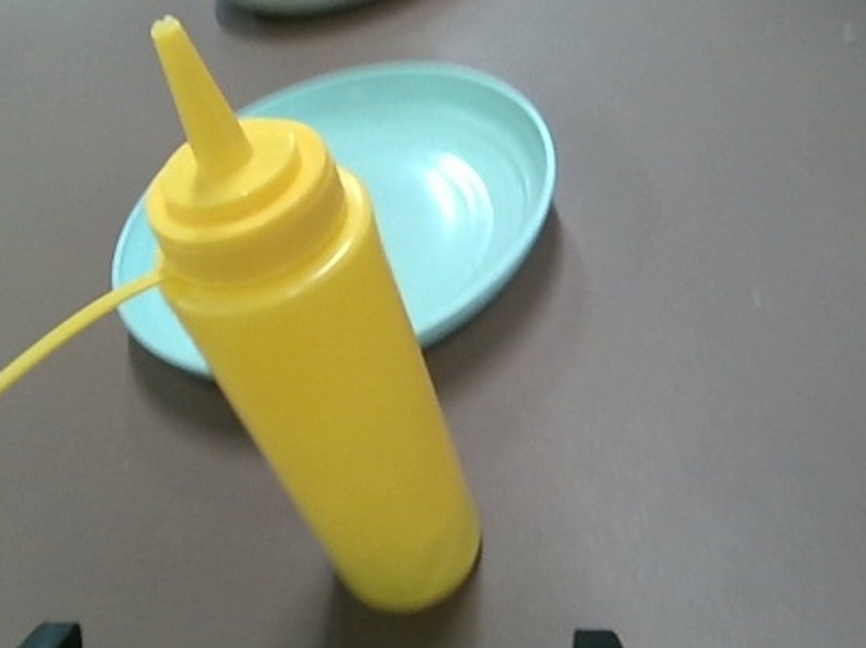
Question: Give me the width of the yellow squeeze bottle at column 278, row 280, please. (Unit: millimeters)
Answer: 42 millimeters

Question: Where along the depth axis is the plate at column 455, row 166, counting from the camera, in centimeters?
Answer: 38.1 centimeters

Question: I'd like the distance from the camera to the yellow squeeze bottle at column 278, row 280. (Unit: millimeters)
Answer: 156 millimeters

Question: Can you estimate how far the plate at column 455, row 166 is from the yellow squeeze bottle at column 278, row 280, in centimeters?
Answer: 24.1 centimeters

